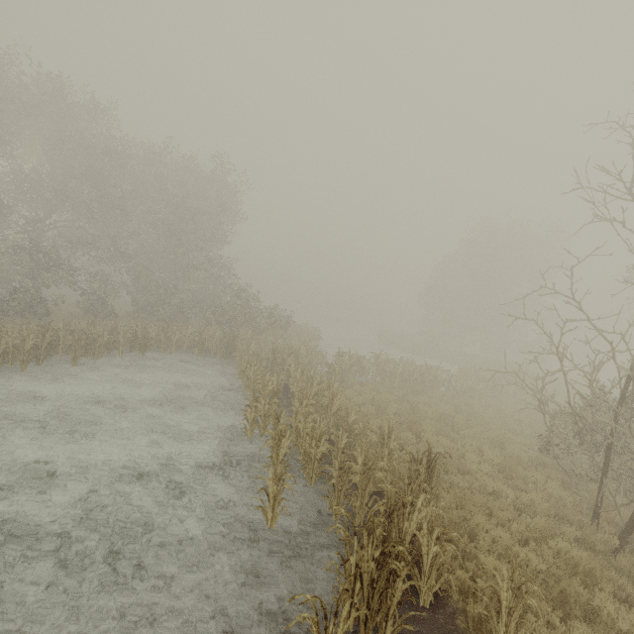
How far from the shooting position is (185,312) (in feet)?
86.3

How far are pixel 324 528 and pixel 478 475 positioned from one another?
4.91 m

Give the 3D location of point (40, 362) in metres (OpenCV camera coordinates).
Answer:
(-11.81, 1.92, 13.52)

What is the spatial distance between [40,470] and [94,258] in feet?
71.9

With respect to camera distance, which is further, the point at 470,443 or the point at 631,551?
the point at 470,443

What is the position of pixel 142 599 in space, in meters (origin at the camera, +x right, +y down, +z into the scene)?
(-2.64, 4.28, 4.79)

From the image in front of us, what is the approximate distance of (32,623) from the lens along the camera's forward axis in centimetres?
427

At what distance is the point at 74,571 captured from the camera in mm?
5078

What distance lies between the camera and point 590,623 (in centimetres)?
549

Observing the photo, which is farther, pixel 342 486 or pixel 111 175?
pixel 111 175

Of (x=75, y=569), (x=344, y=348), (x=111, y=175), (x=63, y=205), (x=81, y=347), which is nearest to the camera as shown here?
(x=75, y=569)

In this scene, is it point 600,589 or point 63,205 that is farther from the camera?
point 63,205

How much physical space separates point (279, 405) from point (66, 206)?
22007 mm

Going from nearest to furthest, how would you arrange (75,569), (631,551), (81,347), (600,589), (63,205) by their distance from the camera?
(75,569)
(600,589)
(631,551)
(81,347)
(63,205)

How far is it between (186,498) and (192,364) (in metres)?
11.7

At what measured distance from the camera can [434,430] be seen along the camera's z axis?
12.0 metres

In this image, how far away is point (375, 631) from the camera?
4809 millimetres

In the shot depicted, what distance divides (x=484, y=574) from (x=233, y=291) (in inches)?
974

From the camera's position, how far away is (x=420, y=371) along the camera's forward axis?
62.8 feet

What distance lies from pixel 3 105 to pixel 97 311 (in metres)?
14.3

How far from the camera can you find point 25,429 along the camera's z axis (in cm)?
880
